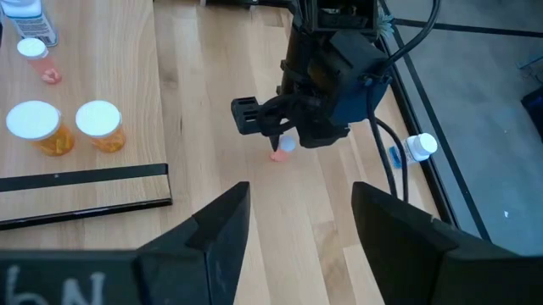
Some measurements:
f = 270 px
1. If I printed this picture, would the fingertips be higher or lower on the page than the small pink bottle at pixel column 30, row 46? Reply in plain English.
In the picture, the fingertips appear lower than the small pink bottle at pixel column 30, row 46.
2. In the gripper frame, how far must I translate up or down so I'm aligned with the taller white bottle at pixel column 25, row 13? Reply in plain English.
Measured in the wrist cam image, the taller white bottle at pixel column 25, row 13's vertical distance from the end effector's aim line is 0.095 meters up.
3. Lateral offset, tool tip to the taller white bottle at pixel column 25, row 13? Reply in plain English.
The TCP must translate sideways to align with the taller white bottle at pixel column 25, row 13, by 0.313 meters left.
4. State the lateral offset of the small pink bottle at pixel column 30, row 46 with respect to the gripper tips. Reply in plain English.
I need to move sideways to line up with the small pink bottle at pixel column 30, row 46, and the move is 0.296 meters left.
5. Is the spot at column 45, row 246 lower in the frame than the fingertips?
Yes.
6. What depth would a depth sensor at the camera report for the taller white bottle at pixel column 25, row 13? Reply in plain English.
The range from the camera to the taller white bottle at pixel column 25, row 13 is 0.331 meters.
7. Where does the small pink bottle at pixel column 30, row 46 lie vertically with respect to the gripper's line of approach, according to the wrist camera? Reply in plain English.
The up/down offset of the small pink bottle at pixel column 30, row 46 from the tool axis, in the gripper frame, is 0.057 meters up.
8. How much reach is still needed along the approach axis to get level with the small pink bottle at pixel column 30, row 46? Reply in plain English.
The forward offset of the small pink bottle at pixel column 30, row 46 from the gripper's fingertips along the gripper's pointing direction is 0.245 meters.
